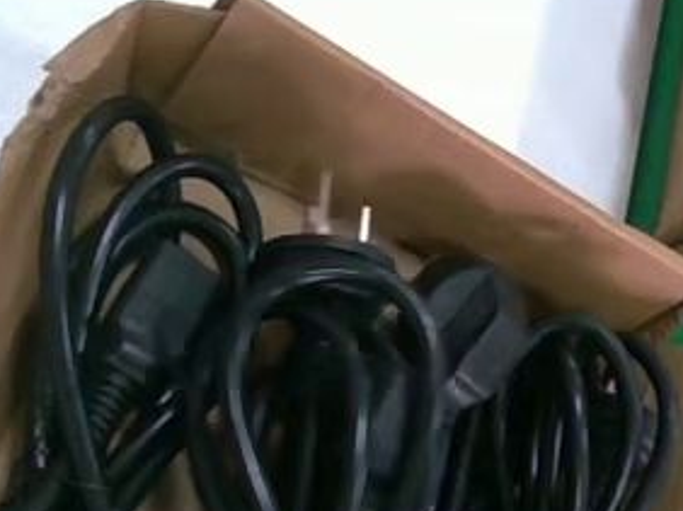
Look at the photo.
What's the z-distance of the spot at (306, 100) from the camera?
The camera is 269 mm from the spot at (306, 100).
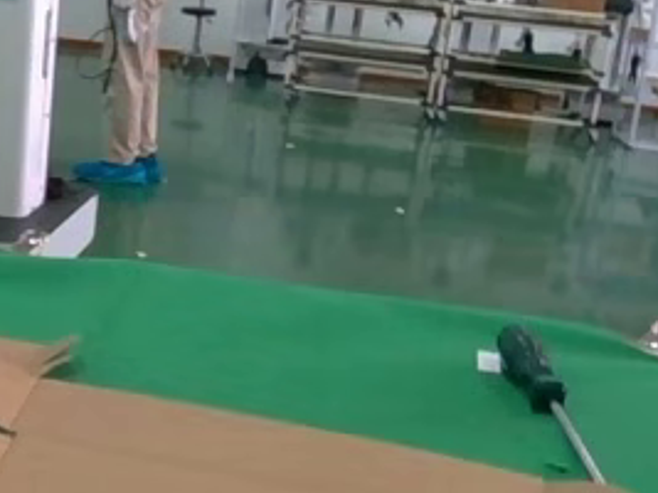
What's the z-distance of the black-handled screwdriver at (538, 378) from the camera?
The camera is 671 mm from the black-handled screwdriver at (538, 378).
